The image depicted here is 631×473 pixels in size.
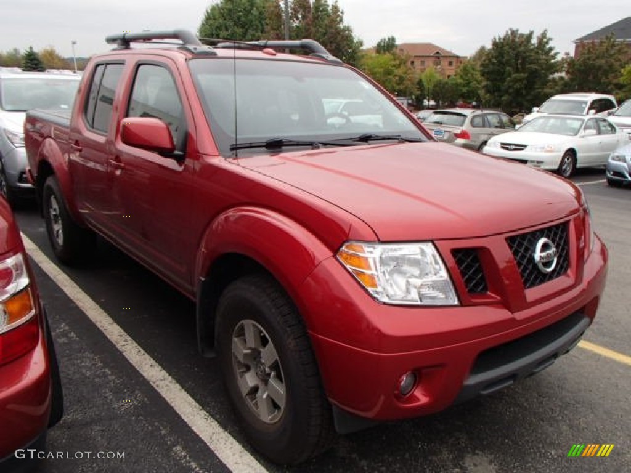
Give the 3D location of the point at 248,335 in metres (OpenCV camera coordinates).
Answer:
(-0.29, 0.44, 2.32)

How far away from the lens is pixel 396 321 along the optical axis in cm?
180

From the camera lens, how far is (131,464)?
2344 millimetres

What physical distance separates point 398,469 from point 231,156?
1.66m

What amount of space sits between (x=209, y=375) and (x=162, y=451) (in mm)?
684

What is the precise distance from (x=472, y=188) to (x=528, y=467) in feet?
4.18

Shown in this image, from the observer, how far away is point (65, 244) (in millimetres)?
4633

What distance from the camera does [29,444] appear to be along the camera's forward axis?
1715 millimetres

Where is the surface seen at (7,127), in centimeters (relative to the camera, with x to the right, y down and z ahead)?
(-395, -139, 679)

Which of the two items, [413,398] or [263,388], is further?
[263,388]

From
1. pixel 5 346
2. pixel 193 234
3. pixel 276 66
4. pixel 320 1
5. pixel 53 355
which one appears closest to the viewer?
pixel 5 346

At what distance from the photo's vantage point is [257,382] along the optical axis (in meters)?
2.37

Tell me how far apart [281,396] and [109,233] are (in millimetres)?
2240

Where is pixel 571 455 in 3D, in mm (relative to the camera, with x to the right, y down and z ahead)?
(1185, 1014, 2455)

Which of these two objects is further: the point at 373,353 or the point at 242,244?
the point at 242,244

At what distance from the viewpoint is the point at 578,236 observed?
95.0 inches

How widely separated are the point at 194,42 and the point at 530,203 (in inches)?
90.9

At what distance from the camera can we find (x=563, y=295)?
2213mm

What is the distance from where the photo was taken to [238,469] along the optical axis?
90.7 inches

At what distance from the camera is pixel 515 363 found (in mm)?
2043

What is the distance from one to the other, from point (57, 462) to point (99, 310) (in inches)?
67.6

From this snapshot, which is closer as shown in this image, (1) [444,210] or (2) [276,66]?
(1) [444,210]

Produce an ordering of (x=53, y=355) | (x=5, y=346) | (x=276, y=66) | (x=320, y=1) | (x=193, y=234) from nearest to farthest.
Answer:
(x=5, y=346) → (x=53, y=355) → (x=193, y=234) → (x=276, y=66) → (x=320, y=1)
